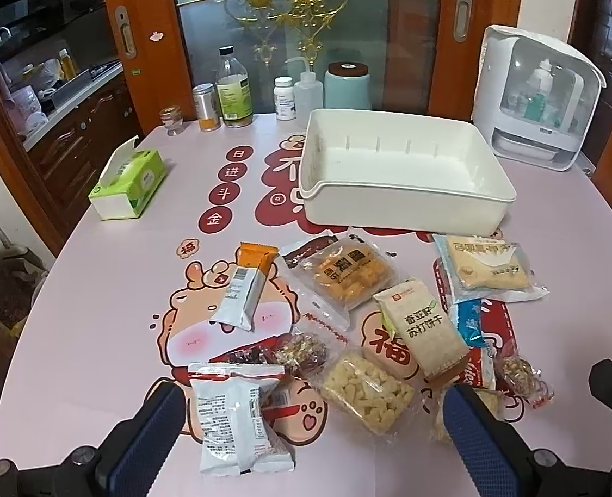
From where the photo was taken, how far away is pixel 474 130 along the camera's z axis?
552 mm

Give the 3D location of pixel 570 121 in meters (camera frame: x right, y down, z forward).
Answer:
(0.562, -0.301, 0.516)

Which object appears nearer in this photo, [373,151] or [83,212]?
[373,151]

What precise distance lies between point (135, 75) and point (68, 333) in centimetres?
69.5

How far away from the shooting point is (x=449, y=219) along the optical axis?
1.471 ft

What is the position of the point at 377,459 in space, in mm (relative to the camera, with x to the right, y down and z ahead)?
(70, 201, 272)

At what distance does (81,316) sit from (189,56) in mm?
647

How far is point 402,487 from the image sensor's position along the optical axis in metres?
0.249

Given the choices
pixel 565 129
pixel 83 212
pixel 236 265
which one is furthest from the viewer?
pixel 83 212

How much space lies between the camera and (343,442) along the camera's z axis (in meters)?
0.286

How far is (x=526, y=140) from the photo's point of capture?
58.0 centimetres

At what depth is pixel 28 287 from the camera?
1123 millimetres

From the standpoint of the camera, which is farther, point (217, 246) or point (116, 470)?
point (217, 246)

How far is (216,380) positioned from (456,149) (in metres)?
0.595

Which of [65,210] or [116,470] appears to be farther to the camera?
[65,210]

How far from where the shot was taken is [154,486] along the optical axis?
25.3 centimetres

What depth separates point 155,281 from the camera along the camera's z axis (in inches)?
17.27

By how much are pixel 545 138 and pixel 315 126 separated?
48.8 centimetres

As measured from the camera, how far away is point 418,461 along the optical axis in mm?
265

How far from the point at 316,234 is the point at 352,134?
26.1 centimetres

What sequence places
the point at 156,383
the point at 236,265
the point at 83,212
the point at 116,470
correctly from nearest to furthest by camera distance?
the point at 116,470
the point at 156,383
the point at 236,265
the point at 83,212

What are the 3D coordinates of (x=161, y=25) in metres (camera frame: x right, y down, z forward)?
(-0.339, -0.549, 0.617)

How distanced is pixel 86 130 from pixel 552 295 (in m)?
1.891
